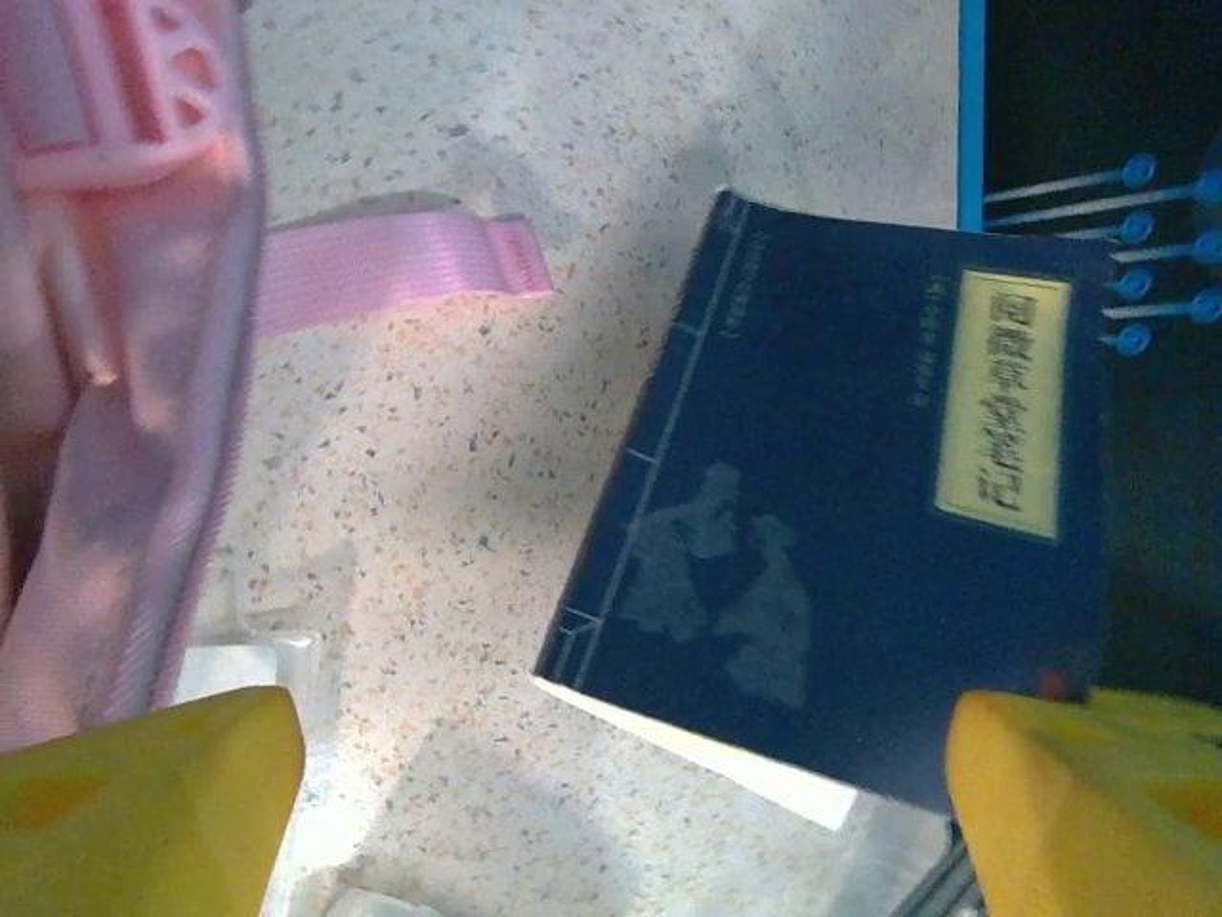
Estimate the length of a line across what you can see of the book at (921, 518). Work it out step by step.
Real span ≈ 13.1 cm
Opposite edges: (637, 407), (1106, 591)
Span in the image = √((1106 − 637)² + (591 − 407)²) = 504 px
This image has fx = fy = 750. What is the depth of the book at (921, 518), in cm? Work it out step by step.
Depth = focal length × real span ÷ span in the image = 750 × 13.1 ÷ 504 = 19.5 cm
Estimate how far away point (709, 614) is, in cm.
18.8
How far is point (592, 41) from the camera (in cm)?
26.4
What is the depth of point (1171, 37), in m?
0.466
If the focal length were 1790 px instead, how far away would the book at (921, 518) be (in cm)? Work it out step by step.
Depth = focal length × real span ÷ span in the image = 1790 × 13.1 ÷ 504 = 46.5 cm
